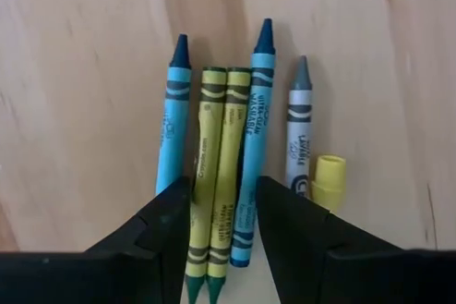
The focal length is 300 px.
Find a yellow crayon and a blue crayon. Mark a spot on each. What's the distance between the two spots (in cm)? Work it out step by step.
Yellow crayon: at (213, 73), depth ~ 10.2 cm
Blue crayon: at (263, 55), depth ~ 10.2 cm
Offset in the image plane ~ 1.8 cm
Depth offset = 10.2 - 10.2 = 0.0 cm
Straight-line distance = sqrt(offset in the image plane**2 + depth offset**2) = sqrt(1.8**2 + 0.0**2) = 1.8 cm
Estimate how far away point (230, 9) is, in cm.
10.8
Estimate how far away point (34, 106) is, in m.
0.11
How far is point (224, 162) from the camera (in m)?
0.11
